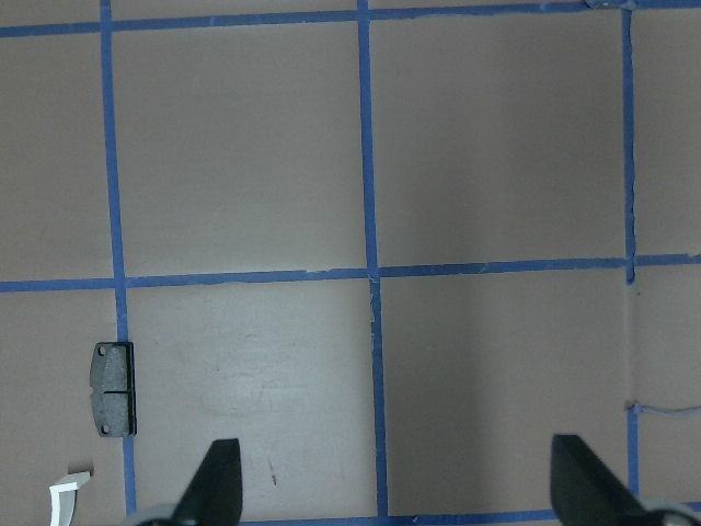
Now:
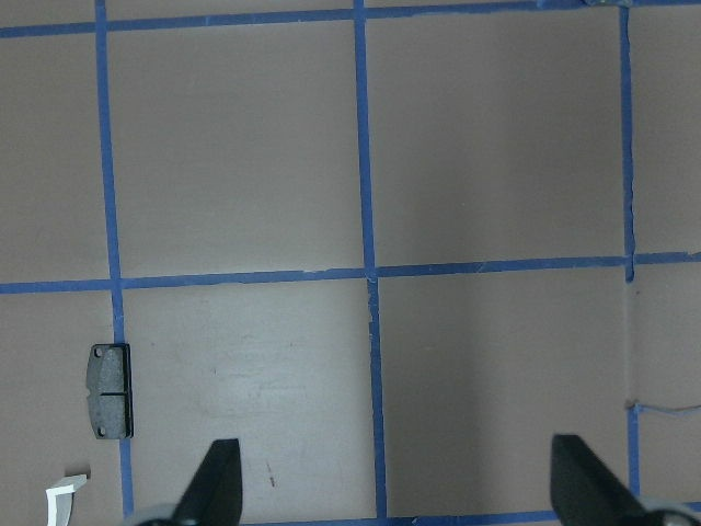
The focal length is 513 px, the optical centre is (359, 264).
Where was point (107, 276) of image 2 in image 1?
[111, 275]
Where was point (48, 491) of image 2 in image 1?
[52, 488]
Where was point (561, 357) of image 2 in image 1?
[562, 358]
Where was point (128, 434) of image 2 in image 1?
[131, 432]
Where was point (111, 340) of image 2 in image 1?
[114, 338]
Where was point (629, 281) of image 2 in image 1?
[629, 282]
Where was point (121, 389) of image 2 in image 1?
[124, 387]
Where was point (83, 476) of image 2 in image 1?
[87, 473]
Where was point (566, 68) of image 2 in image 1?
[569, 70]
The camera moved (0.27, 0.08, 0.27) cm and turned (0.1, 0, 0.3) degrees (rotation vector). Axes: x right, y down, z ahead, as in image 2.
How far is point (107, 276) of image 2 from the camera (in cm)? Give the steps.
In image 1: (111, 275)
Lens distortion: small
Without the rotation = (111, 275) rotated by (-0.1, 0, -0.3) degrees = (111, 277)
Disparity in x = 111 - 107 = 4 px, too small to triangulate
Depth ≈ 47.8 cm
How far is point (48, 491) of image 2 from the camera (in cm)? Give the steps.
In image 1: (52, 488)
Lens distortion: small
Without the rotation = (52, 488) rotated by (-0.1, 0, -0.3) degrees = (53, 491)
Disparity in x = 53 - 48 = 5 px, too small to triangulate
Depth ≈ 48.0 cm
